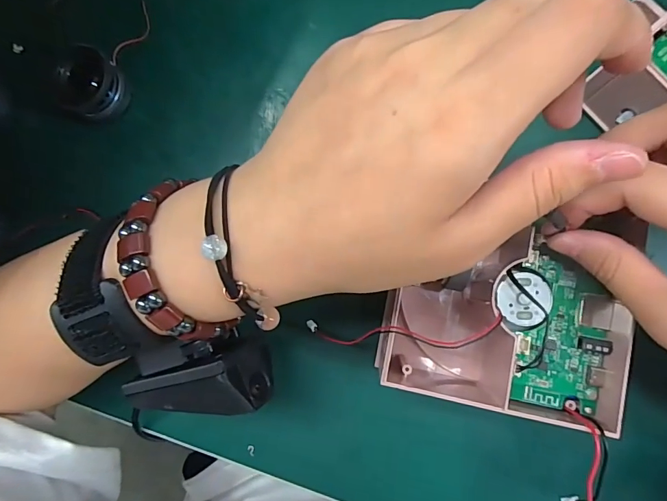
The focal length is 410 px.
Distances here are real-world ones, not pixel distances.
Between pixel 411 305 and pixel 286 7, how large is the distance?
19.6 centimetres

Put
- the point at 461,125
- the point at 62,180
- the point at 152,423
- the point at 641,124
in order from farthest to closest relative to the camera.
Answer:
the point at 62,180 → the point at 152,423 → the point at 641,124 → the point at 461,125

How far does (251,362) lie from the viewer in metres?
0.18

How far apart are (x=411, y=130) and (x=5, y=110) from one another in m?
0.28

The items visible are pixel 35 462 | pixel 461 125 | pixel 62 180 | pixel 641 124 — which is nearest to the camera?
pixel 461 125

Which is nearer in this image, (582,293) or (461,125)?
(461,125)

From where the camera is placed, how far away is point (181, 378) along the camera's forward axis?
6.83 inches

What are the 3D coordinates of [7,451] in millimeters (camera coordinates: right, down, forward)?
(-141, 87, 175)

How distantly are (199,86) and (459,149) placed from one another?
0.662 ft

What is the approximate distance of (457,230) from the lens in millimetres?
118

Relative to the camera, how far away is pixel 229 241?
0.425ft

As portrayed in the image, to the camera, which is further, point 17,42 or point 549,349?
point 17,42

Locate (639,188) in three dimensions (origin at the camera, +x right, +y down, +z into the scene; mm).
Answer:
(108, -22, 149)

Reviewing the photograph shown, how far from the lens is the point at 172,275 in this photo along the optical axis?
0.458 ft

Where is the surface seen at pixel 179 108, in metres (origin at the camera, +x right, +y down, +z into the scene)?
(-0.095, -0.088, 0.251)

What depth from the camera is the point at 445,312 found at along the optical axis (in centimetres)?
22.5

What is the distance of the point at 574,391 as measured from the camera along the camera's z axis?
0.635ft

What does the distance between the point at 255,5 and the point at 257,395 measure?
0.744ft

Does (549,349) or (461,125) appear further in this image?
(549,349)

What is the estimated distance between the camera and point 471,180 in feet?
0.36

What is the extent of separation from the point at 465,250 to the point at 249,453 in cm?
18.6

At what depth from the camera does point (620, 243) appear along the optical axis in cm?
16.9

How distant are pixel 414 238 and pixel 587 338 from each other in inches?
5.03
